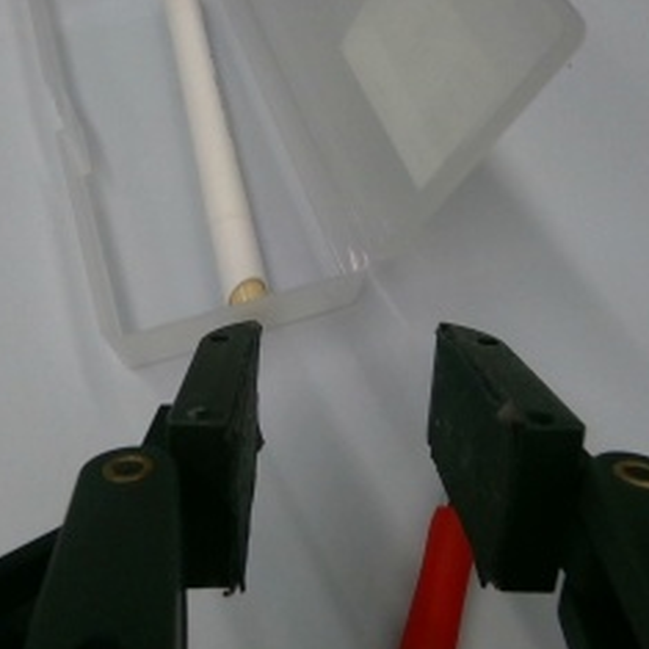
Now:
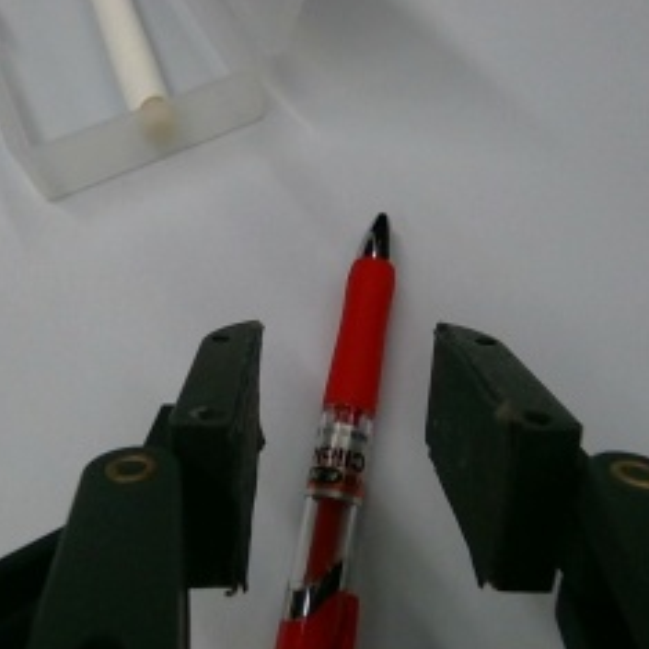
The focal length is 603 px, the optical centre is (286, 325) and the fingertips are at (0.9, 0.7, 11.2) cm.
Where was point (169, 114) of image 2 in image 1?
[265, 301]
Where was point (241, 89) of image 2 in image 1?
[343, 286]
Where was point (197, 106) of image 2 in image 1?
[295, 298]
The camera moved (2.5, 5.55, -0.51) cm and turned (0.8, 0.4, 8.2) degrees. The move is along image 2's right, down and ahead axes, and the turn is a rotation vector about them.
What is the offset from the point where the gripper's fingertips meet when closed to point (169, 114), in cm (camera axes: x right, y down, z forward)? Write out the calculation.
In image 1: (265, 301)
Lens distortion: small
Without the rotation = (265, 301) rotated by (-0.8, -0.4, -8.2) degrees = (258, 313)
Disparity in y = 313 − 114 = 199 px
Pixels from centre = 313 − 325 = -12 px
Depth = (focal length × move down − pixels from centre × move ahead) ÷ disparity = (603 × 5.55 − (-12) × (-0.51)) ÷ 199 = (3346.65 − 6.12) ÷ 199 = 3340.53 ÷ 199 = 16.8 cm
Right of the camera = (x − centre x) × depth ÷ focal length = (169 − 286) × 16.8 ÷ 603 = -3.3 cm
Down from the camera = (y − centre y) × depth ÷ focal length = (114 − 325) × 16.8 ÷ 603 = -5.9 cm
From the fingertips = (right, down, depth) − fingertips = (-3.3, -5.9, 16.8) − (0.9, 0.7, 11.2) = (-4.2, -6.6, 5.6) cm
Is that point where the fingertips would close? no
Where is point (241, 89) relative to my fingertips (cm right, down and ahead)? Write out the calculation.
In image 1: (343, 286)
Lens distortion: small
Without the rotation = (343, 286) rotated by (-0.8, -0.4, -8.2) degrees = (333, 287)
Disparity in y = 287 − 89 = 198 px
Pixels from centre = 287 − 325 = -38 px
Depth = (focal length × move down − pixels from centre × move ahead) ÷ disparity = (603 × 5.55 − (-38) × (-0.51)) ÷ 198 = (3346.65 − 19.38) ÷ 198 = 3327.27 ÷ 198 = 16.8 cm
Right of the camera = (x − centre x) × depth ÷ focal length = (241 − 286) × 16.8 ÷ 603 = -1.3 cm
Down from the camera = (y − centre y) × depth ÷ focal length = (89 − 325) × 16.8 ÷ 603 = -6.6 cm
From the fingertips = (right, down, depth) − fingertips = (-1.3, -6.6, 16.8) − (0.9, 0.7, 11.2) = (-2.2, -7.3, 5.6) cm
Is that point where the fingertips would close? no
